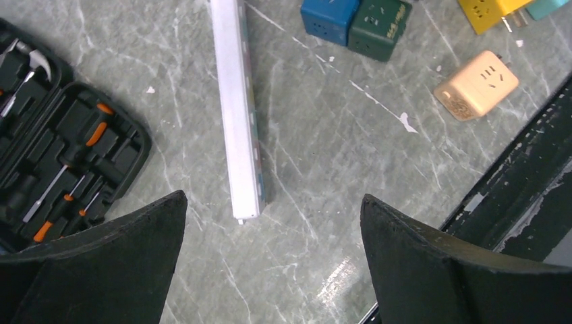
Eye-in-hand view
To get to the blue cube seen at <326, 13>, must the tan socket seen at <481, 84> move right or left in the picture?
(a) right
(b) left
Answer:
(b) left
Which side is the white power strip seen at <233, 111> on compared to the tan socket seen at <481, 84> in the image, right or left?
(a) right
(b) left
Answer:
(b) left
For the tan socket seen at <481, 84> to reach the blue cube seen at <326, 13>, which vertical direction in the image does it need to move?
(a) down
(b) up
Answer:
(b) up
